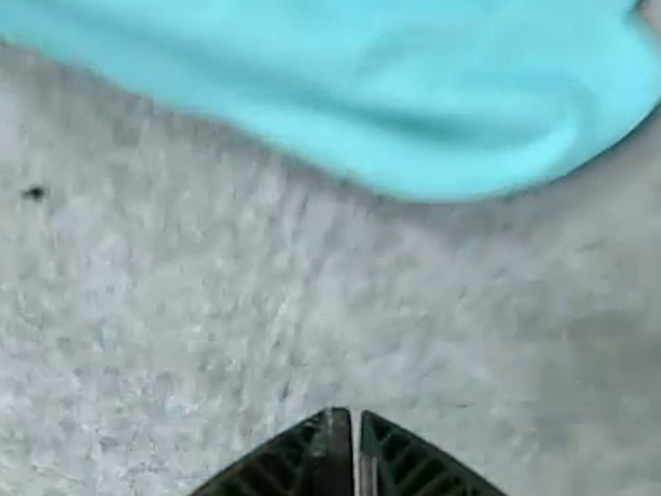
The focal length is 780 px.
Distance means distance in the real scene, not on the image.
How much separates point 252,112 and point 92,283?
6.2 cm

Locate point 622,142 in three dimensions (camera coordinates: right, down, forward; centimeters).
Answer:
(6.9, -2.5, 18.4)

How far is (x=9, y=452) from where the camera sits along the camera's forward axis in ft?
0.682

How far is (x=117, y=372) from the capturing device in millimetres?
204

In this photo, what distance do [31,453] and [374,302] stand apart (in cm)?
9.8

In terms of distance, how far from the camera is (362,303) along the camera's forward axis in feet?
0.633

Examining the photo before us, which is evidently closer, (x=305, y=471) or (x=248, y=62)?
(x=305, y=471)

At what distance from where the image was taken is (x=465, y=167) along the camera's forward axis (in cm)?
17.8

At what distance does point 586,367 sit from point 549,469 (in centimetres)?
2.6

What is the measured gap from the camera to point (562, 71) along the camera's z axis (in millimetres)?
179

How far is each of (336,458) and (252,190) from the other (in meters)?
0.099

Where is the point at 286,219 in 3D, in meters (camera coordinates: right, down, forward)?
(-0.011, -0.007, 0.198)

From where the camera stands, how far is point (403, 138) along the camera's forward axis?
0.181 meters

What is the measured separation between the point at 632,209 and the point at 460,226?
41 millimetres

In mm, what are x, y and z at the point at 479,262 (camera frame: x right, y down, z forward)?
(36, 3, 188)

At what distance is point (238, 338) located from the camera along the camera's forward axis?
19.8 cm

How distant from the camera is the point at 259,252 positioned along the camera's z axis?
0.654 ft

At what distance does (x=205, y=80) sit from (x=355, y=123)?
0.038 meters

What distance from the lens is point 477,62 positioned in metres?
0.179

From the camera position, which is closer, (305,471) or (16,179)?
(305,471)
